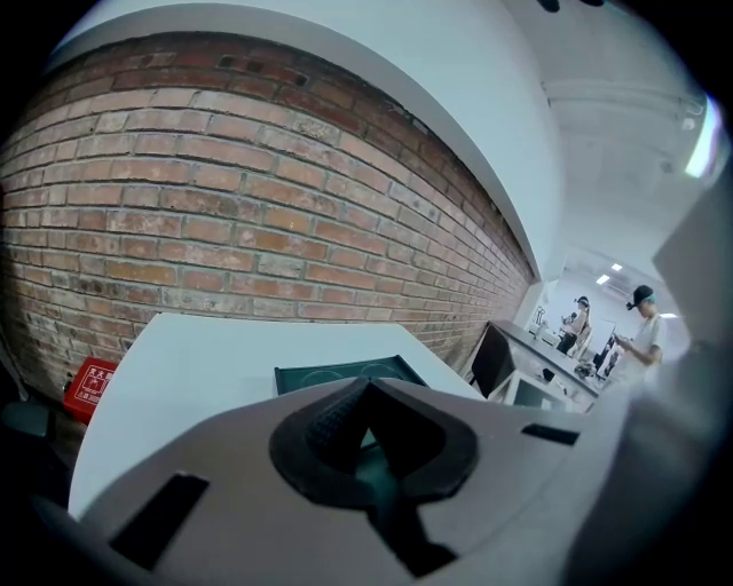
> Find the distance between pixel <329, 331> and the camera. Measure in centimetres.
I'd estimate 50.8 centimetres.
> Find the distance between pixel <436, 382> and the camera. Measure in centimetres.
I'd estimate 41.5 centimetres.
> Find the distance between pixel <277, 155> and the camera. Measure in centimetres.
I'd estimate 29.9 centimetres.
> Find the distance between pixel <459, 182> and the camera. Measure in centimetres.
I'd estimate 57.4 centimetres.
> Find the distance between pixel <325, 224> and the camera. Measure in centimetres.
I'd estimate 42.0 centimetres.
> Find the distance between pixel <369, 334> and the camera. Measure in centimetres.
I'd estimate 56.0 centimetres.
